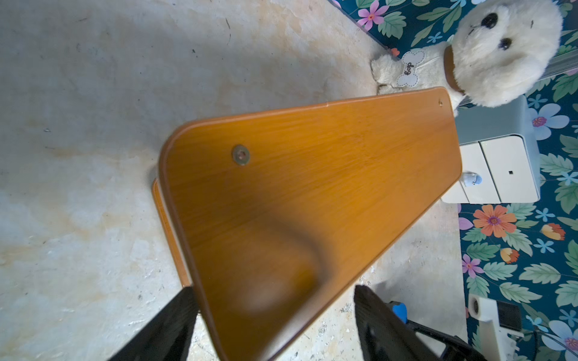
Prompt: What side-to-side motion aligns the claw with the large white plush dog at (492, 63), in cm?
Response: 29.9 to the right

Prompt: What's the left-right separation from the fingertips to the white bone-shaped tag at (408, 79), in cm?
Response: 23.6 to the right

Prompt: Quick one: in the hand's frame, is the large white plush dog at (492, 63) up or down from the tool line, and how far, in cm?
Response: 10.0 up

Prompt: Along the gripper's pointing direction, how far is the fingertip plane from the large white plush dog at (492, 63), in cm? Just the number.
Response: 26.0

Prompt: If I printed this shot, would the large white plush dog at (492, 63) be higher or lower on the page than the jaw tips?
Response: higher

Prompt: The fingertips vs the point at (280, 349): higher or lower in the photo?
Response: higher

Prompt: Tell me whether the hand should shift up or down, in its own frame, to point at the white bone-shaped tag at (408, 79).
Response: up

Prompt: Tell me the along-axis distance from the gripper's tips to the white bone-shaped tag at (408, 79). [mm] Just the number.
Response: 345

